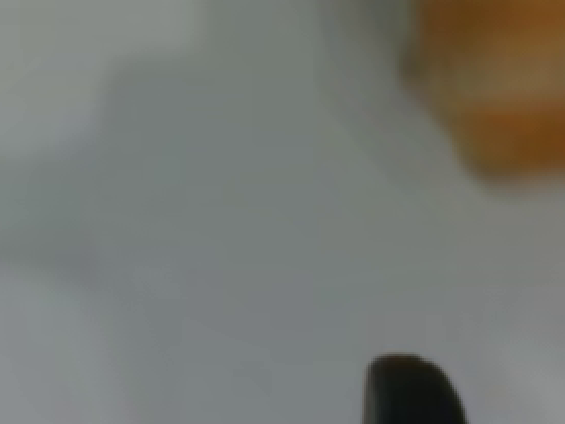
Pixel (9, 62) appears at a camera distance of 26 cm.
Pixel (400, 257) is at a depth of 27 cm.
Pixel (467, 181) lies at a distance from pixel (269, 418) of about 7 cm.
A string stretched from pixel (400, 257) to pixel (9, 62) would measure 9 cm.
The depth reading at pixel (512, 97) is 22 cm.
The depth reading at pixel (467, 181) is 27 cm.
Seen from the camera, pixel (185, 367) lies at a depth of 27 cm.
